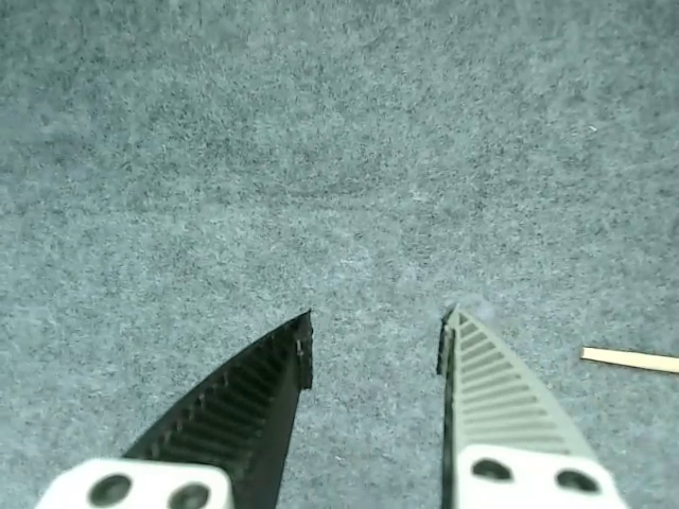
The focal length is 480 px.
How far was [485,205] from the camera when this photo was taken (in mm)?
188

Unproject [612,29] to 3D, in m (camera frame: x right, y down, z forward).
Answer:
(0.096, -0.079, 0.168)

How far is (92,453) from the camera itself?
23.9 centimetres

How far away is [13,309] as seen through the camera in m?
0.226

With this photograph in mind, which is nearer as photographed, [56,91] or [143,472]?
[143,472]

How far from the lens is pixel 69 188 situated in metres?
0.208

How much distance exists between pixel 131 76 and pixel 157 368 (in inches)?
5.05

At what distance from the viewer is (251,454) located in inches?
3.33

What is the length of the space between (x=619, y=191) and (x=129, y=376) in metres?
0.224

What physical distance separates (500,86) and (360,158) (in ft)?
0.189

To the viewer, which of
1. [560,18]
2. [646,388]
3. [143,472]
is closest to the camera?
[143,472]

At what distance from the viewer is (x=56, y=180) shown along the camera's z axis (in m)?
0.208

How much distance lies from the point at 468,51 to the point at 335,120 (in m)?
0.055

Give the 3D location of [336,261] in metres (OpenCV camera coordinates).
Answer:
(-0.001, 0.003, 0.201)

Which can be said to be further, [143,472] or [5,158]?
[5,158]

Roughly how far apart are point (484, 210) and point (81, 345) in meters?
0.192

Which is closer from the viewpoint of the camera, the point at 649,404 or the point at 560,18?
the point at 560,18

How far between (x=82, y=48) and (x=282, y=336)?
154 millimetres

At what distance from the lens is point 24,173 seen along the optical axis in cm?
20.9

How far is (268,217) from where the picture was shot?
7.90 inches

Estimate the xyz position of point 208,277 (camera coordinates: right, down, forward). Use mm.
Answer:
(-58, 10, 210)

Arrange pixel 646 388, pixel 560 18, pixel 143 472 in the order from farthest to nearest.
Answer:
pixel 646 388, pixel 560 18, pixel 143 472

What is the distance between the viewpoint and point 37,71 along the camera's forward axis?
0.198 metres
